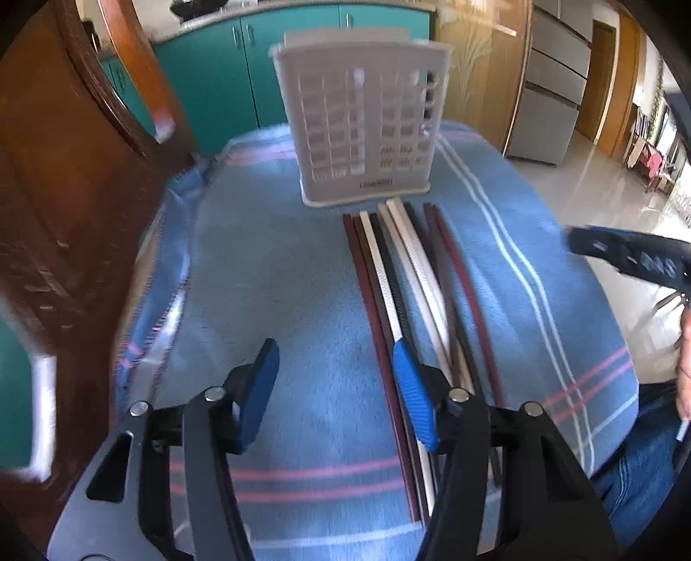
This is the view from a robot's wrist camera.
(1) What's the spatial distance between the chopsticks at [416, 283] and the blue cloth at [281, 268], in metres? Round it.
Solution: 0.10 m
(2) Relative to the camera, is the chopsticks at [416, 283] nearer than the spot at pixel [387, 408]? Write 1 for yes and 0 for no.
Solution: 0
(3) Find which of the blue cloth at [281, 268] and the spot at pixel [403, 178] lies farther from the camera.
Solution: the spot at pixel [403, 178]
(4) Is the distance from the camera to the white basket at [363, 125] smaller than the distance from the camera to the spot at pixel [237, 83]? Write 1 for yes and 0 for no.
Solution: 1
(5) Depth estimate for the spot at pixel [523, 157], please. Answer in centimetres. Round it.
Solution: 116 cm
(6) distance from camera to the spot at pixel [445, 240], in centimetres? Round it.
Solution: 21 cm
